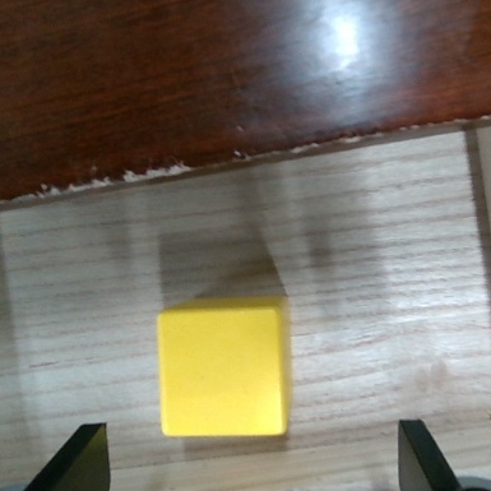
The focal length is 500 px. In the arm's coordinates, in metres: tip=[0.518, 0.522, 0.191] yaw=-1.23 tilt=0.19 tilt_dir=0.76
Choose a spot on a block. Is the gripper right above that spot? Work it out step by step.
Block: at (223, 367)
Spot straight below the gripper: (262, 410)
Error right in the image ≈ -0.016 m
Error up in the image ≈ 0.016 m
Image right, in the arm's axes = (cos(yaw), sin(yaw)) = (cos(-1.23), sin(-1.23)) = (0.334, -0.942)
Image up, in the arm's axes = (-sin(yaw), cos(yaw)) = (0.942, 0.334)
Move = error right × image right + error up × image up = -0.016 × (0.334, -0.942) + 0.016 × (0.942, 0.334) = (0.010, 0.020) m
Goal = tip + move = (0.518, 0.522) + (0.010, 0.020) = (0.528, 0.542) m
Distance to move = √(0.010² + 0.020²) = 0.022 m
Lined up (within 0.02 m)? 0.022 ≥ 0.02, so no
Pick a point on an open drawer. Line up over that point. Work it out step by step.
Open drawer: at (412, 262)
Spot straight below the gripper: (262, 410)
Error right in the image ≈ 0.066 m
Error up in the image ≈ 0.057 m
Image right, in the arm's axes = (cos(yaw), sin(yaw)) = (cos(-1.23), sin(-1.23)) = (0.334, -0.942)
Image up, in the arm's axes = (-sin(yaw), cos(yaw)) = (0.942, 0.334)
Move = error right × image right + error up × image up = 0.066 × (0.334, -0.942) + 0.057 × (0.942, 0.334) = (0.076, -0.043) m
Goal = tip + move = (0.518, 0.522) + (0.076, -0.043) = (0.594, 0.479) m
Distance to move = √(0.076² + (-0.043)²) = 0.087 m
Lined up to begin with (within 0.02 m)? 0.087 ≥ 0.02, so no
